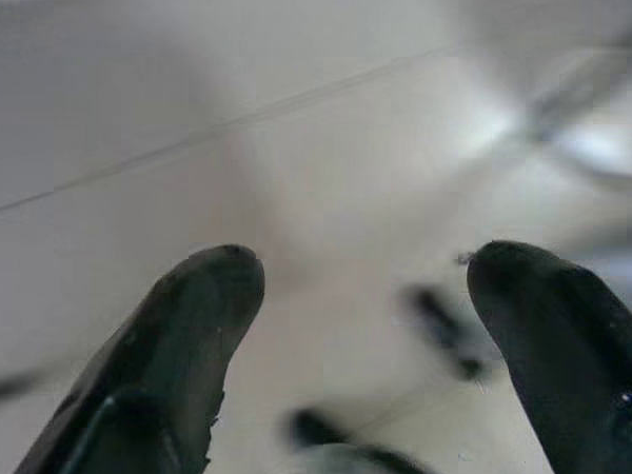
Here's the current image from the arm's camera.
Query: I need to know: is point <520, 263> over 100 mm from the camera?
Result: no
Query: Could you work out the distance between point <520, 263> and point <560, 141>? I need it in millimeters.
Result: 1008 mm
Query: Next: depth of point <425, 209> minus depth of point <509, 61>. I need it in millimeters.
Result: -126 mm
